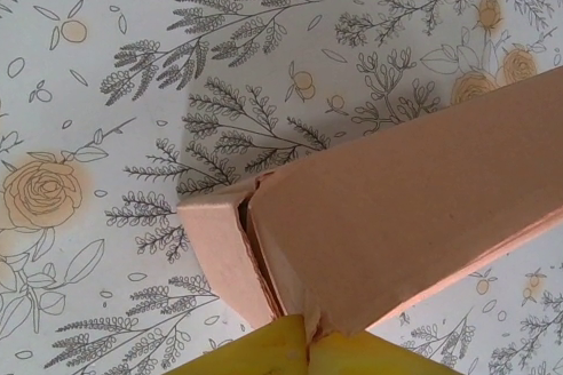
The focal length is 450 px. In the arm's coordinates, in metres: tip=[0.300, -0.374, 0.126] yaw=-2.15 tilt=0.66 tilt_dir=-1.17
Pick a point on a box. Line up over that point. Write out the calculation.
Box: pixel (340, 238)
Going straight down, the gripper lands at: (220, 285)
Gap right in the image ≈ 0.002 m
Gap up in the image ≈ 0.022 m
Image right, in the arm's axes = (cos(yaw), sin(yaw)) = (cos(-2.15), sin(-2.15)) = (-0.547, -0.837)
Image up, in the arm's axes = (-sin(yaw), cos(yaw)) = (0.837, -0.547)
Move = gap right × image right + gap up × image up = 0.002 × (-0.547, -0.837) + 0.022 × (0.837, -0.547) = (0.017, -0.014) m
Goal = tip + move = (0.300, -0.374) + (0.017, -0.014) = (0.317, -0.388) m
Distance to move = √(0.017² + (-0.014)²) = 0.022 m
Lined up before moving (within 0.02 m)? 0.022 ≥ 0.02, so no
